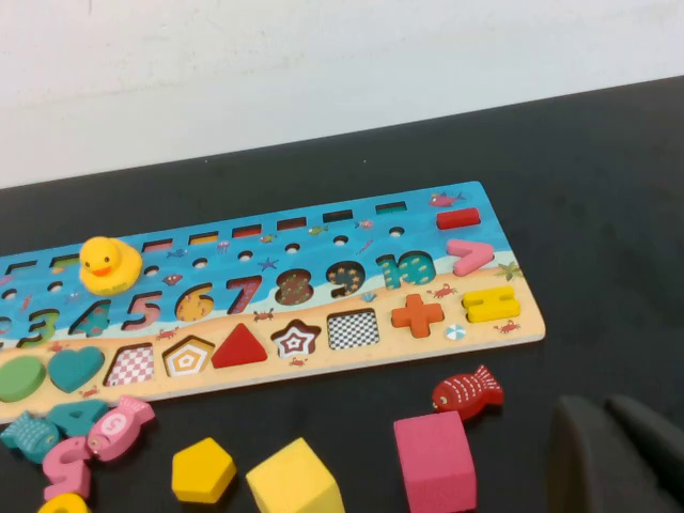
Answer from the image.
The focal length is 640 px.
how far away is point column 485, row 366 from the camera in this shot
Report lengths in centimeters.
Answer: about 39.9 centimeters
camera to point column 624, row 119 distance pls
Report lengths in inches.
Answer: about 23.3 inches
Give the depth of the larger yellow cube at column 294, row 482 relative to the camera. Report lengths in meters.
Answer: about 0.313 meters
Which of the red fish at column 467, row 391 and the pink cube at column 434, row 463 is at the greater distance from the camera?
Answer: the red fish
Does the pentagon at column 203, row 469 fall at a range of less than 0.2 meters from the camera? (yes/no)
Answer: no
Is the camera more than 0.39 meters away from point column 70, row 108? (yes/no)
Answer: yes
